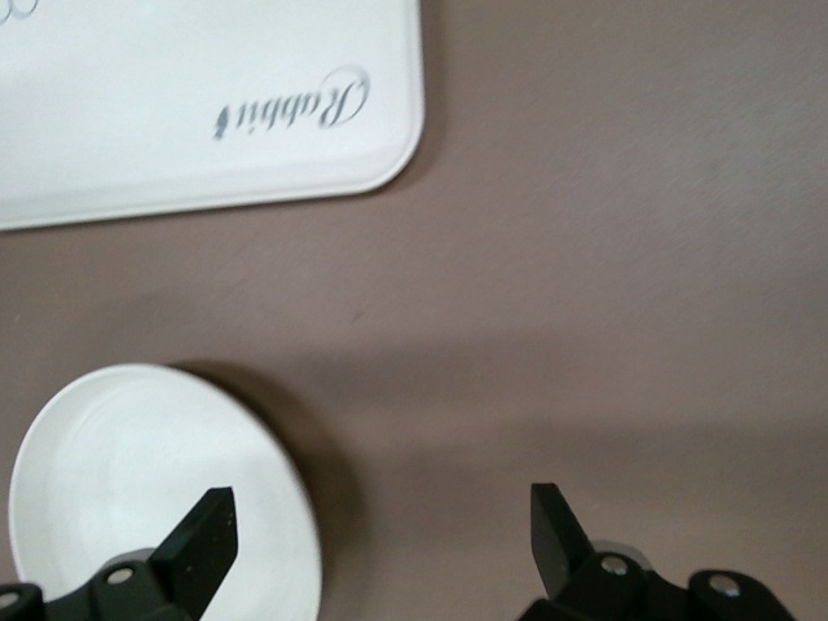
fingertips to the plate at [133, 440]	19.1 centimeters
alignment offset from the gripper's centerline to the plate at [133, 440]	14.9 centimeters to the left, then 2.6 centimeters down
